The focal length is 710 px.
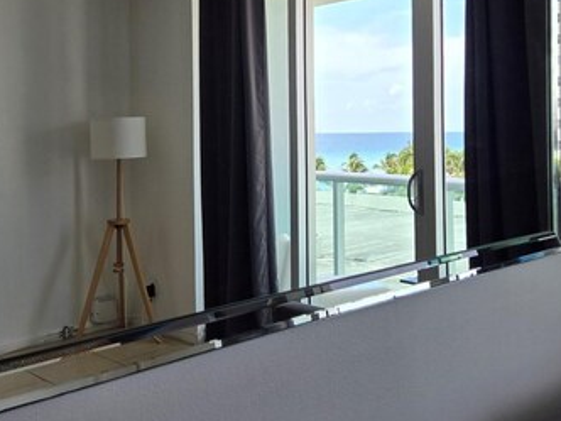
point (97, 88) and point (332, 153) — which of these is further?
point (332, 153)

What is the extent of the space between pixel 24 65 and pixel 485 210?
108cm

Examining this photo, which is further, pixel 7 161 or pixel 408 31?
pixel 408 31

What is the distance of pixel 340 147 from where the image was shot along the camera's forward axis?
127cm

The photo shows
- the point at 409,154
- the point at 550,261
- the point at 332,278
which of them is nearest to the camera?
the point at 332,278

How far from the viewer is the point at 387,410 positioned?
52.7 inches

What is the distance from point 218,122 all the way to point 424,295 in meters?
0.58

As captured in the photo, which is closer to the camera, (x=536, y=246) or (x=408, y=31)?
(x=408, y=31)

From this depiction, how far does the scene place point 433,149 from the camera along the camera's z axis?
147 cm

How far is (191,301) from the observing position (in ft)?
3.27

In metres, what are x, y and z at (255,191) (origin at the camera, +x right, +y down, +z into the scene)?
(-0.04, -0.03, 1.13)

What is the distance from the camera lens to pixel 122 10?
910 mm

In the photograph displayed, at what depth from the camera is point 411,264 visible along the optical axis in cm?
137

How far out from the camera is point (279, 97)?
1.15 m

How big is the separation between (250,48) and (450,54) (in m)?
0.57

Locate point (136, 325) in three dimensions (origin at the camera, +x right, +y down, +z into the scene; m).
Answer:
(-0.18, 0.14, 0.93)

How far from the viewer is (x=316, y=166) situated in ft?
4.00

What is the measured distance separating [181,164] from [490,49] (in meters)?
0.90

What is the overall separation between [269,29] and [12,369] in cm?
62

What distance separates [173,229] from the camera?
98cm

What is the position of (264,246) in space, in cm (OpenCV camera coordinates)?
(-2, 5, 112)

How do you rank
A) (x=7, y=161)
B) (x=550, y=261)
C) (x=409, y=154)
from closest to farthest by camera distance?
(x=7, y=161), (x=409, y=154), (x=550, y=261)

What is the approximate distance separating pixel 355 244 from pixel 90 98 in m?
0.57
